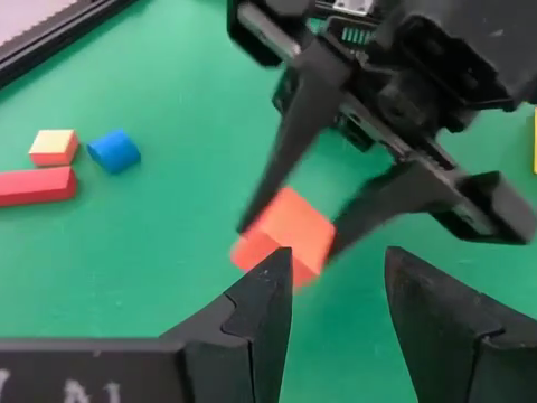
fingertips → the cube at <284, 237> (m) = 0.04
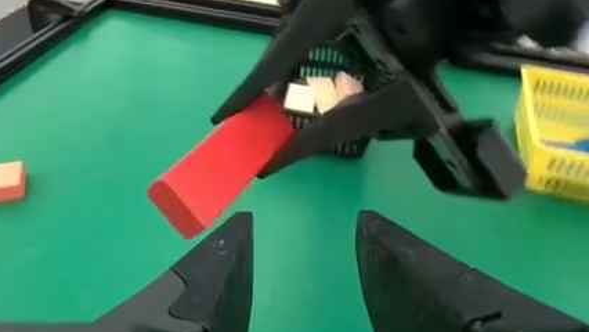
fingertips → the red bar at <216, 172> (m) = 0.06
